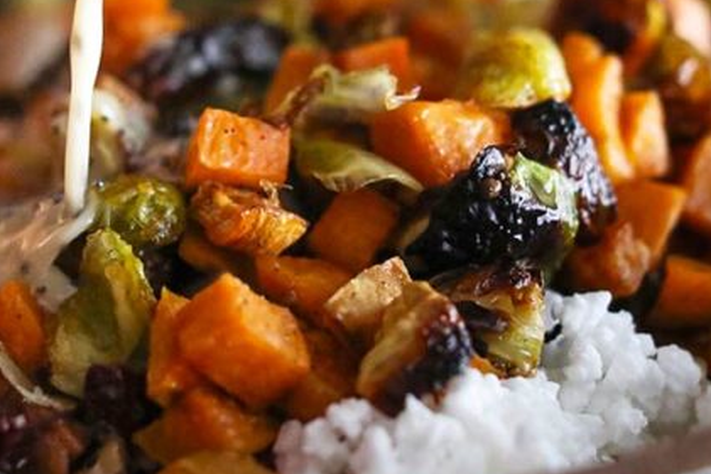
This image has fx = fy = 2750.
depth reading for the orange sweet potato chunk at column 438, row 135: 45.4cm
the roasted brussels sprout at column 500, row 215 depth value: 43.8cm
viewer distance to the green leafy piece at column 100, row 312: 44.1cm
